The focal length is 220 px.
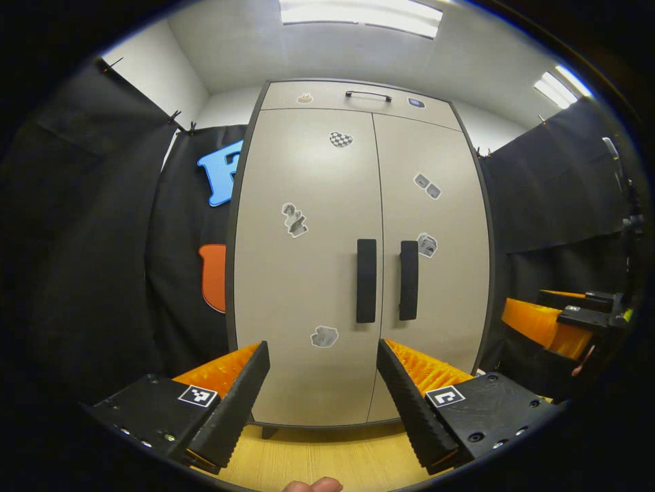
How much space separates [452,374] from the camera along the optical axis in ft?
0.267

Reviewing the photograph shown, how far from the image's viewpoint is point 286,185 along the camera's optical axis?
13.92 inches

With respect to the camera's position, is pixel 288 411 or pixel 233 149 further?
pixel 233 149

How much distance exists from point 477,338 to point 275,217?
489 millimetres

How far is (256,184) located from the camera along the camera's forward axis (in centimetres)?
34.8

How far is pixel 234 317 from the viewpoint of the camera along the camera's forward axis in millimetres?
319

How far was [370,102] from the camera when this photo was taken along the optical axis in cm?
40.2

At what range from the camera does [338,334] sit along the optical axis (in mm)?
330

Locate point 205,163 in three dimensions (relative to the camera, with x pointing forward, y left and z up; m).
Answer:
(0.804, 0.545, 0.419)

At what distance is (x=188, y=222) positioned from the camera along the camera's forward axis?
2.447ft

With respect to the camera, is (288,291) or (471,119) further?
(471,119)

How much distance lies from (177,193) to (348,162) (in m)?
0.768

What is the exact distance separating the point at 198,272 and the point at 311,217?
625mm

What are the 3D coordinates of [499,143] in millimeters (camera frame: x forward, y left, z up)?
(1349, -1601, 1099)

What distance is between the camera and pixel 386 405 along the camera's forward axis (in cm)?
32.1

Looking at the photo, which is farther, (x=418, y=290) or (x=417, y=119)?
(x=417, y=119)

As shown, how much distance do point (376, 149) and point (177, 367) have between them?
1.090 m

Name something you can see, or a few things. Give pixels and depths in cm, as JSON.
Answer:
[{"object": "thin handle", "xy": [368, 94], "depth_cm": 40.6}, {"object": "tall beige double-door shoe cabinet", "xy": [331, 204], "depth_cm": 35.6}]
